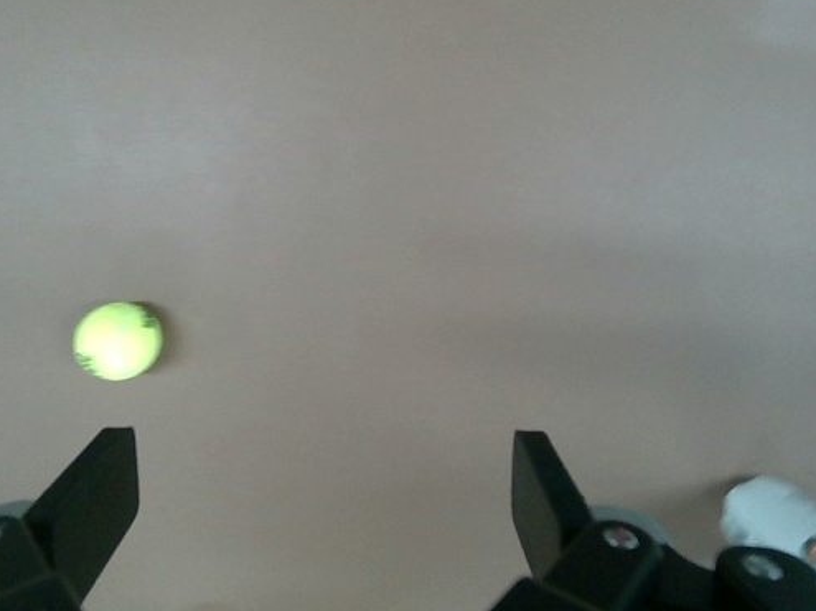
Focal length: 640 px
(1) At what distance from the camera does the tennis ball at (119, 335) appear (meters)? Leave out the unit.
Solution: 0.543
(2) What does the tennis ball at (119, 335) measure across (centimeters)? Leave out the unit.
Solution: 7.2
